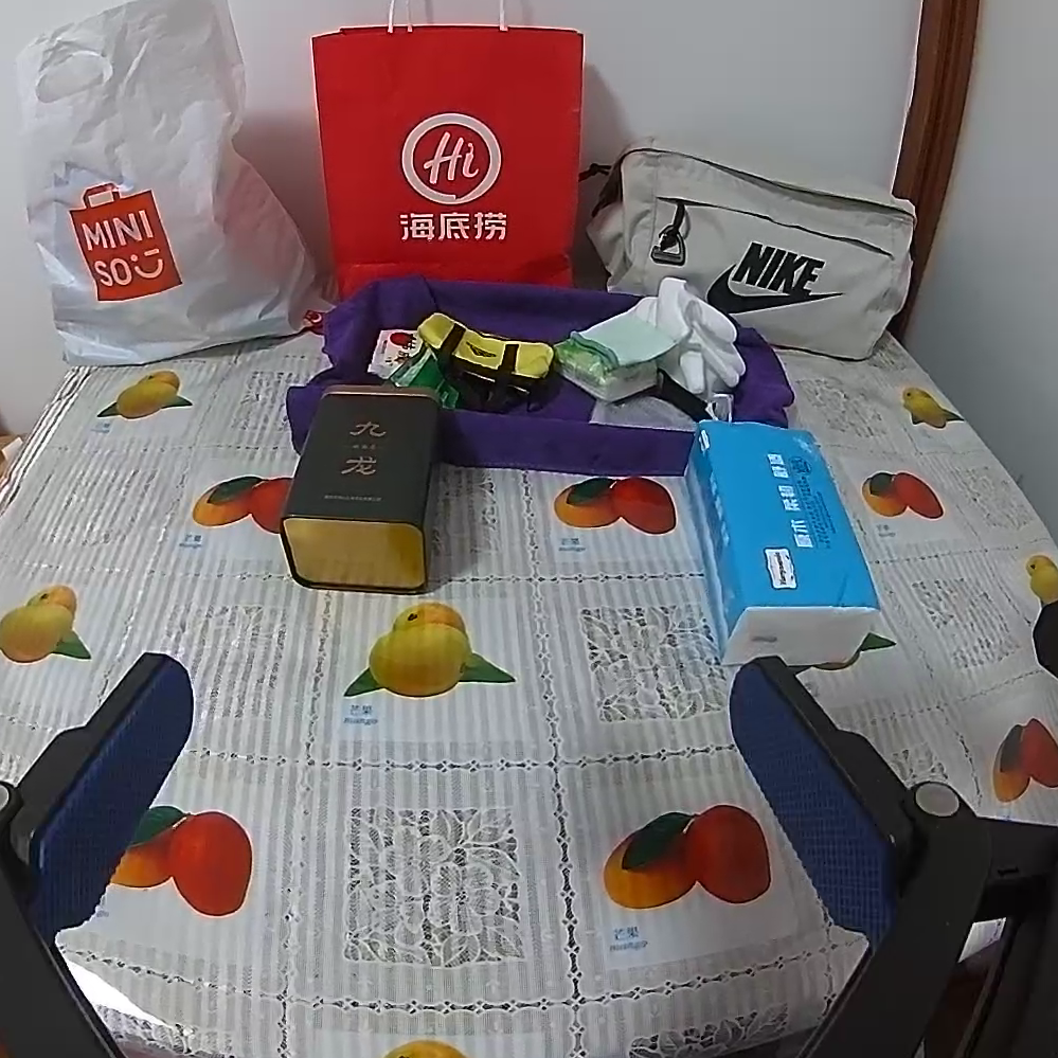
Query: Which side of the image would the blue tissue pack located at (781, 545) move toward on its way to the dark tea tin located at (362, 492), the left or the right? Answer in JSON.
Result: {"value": "left"}
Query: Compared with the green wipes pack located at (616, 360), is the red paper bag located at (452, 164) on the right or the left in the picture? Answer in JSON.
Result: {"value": "left"}
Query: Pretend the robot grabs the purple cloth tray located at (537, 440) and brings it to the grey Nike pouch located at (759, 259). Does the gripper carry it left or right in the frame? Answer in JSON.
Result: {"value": "right"}
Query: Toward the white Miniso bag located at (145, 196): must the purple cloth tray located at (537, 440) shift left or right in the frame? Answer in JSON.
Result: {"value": "left"}
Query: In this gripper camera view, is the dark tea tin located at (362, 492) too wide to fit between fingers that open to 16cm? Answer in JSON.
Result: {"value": false}
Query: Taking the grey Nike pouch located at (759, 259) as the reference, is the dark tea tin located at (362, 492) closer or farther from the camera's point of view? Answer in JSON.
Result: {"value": "closer"}
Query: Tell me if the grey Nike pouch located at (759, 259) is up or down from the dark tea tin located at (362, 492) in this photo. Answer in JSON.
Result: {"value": "up"}
